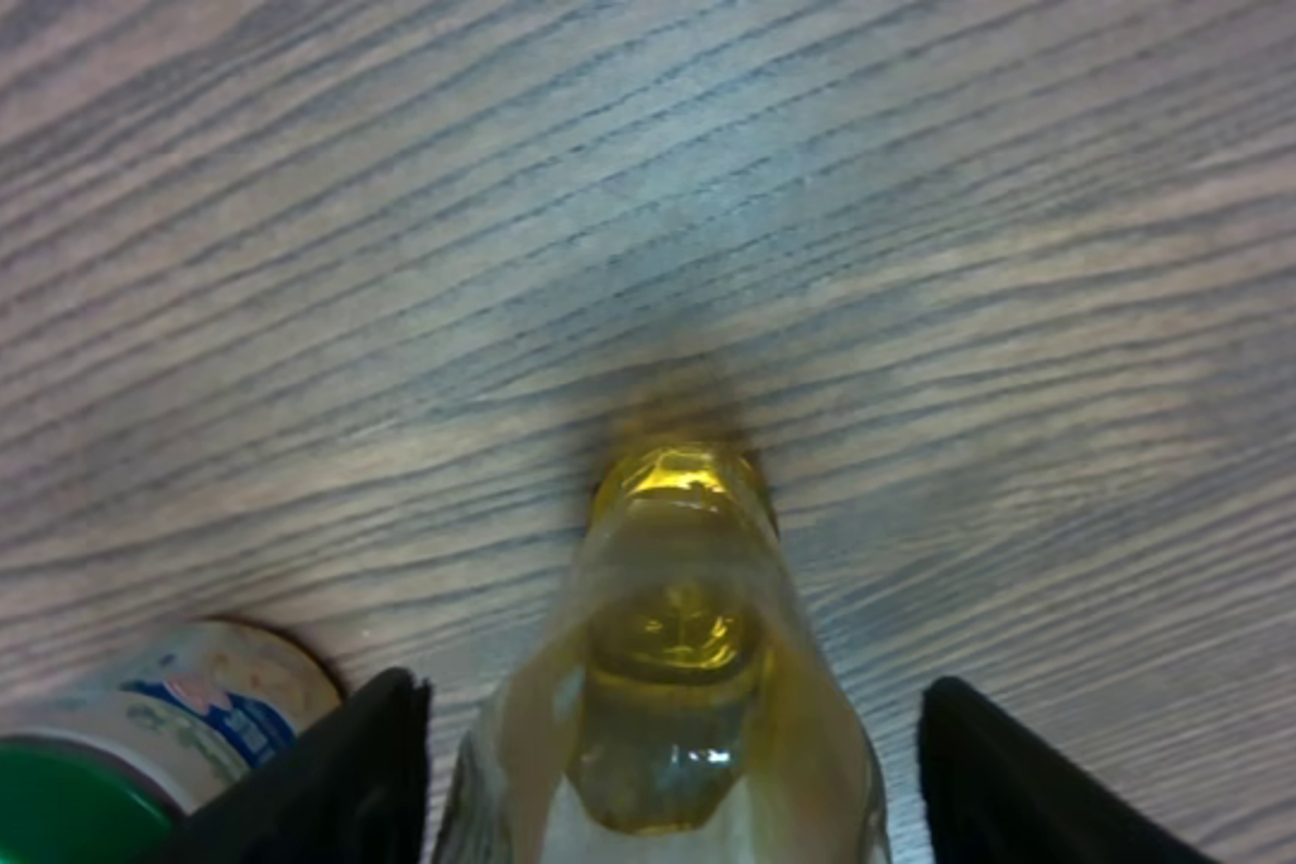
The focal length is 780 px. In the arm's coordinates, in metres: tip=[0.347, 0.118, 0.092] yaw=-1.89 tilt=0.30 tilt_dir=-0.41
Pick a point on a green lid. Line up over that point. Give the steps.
Green lid: pixel (32, 805)
Where the gripper would land: (683, 518)
Error right in the image ≈ -0.104 m
Error up in the image ≈ -0.029 m
Image right, in the arm's axes = (cos(yaw), sin(yaw)) = (cos(-1.89), sin(-1.89)) = (-0.314, -0.949)
Image up, in the arm's axes = (-sin(yaw), cos(yaw)) = (0.949, -0.314)
Move = error right × image right + error up × image up = -0.104 × (-0.314, -0.949) + (-0.029) × (0.949, -0.314) = (0.005, 0.108) m
New position = tip + move = (0.347, 0.118) + (0.005, 0.108) = (0.352, 0.226) m
Length of the move = √(0.005² + 0.108²) = 0.108 m
Lined up to begin with (within 0.02 m)? 0.108 ≥ 0.02, so no
